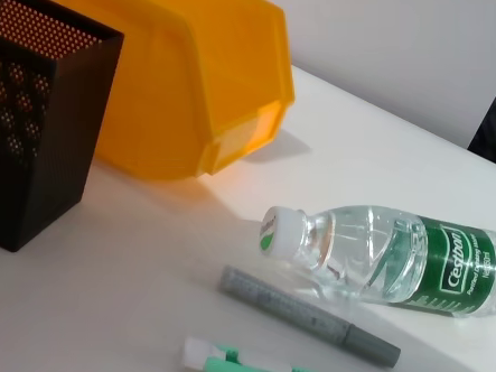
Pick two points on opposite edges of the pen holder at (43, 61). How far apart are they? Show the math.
Actual span ≈ 12.1 cm
Opposite edges: (46, 0), (46, 225)
Apparent span = 225 - 0 = 225 px
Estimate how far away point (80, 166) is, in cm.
38.7
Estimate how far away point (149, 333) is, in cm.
34.0
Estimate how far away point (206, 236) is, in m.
0.436
